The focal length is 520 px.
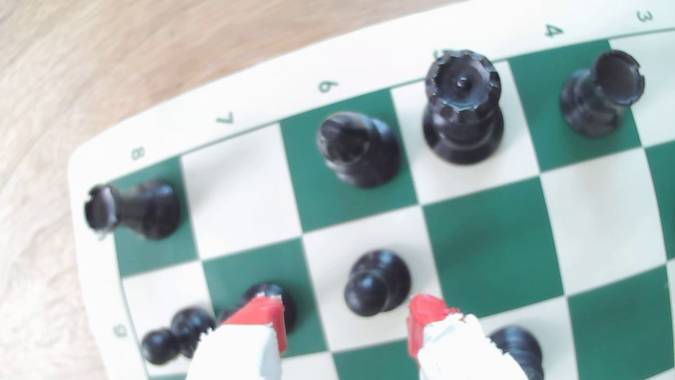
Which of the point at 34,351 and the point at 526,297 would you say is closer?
the point at 526,297

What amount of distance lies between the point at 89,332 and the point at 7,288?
0.064m

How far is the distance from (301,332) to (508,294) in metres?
0.065

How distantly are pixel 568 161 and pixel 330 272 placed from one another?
81 millimetres

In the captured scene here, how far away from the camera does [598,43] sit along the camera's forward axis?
0.463 ft

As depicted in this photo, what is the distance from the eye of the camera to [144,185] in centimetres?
16.3

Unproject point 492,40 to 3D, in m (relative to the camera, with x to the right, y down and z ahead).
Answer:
(0.048, -0.048, 0.150)

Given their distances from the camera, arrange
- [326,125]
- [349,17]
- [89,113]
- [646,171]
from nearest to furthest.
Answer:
[326,125]
[646,171]
[349,17]
[89,113]

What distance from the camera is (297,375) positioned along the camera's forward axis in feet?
0.515

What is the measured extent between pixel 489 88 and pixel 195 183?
108 millimetres

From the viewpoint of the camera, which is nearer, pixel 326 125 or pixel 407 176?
pixel 326 125

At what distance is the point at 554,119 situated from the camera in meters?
0.144

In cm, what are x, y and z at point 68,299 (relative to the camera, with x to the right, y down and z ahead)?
(-11.5, 4.5, 18.3)

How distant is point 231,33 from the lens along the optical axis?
0.172m

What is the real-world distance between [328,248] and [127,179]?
82 millimetres

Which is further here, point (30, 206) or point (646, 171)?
point (30, 206)

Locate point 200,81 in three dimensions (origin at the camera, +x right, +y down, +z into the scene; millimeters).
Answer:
(-49, -39, 173)

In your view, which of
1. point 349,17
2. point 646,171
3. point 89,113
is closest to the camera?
point 646,171

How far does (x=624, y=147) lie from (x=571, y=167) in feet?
0.066

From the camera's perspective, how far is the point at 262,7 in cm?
17.0

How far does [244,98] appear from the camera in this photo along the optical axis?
16.8 centimetres

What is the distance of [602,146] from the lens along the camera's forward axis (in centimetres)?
14.0

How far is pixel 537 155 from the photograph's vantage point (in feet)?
0.475
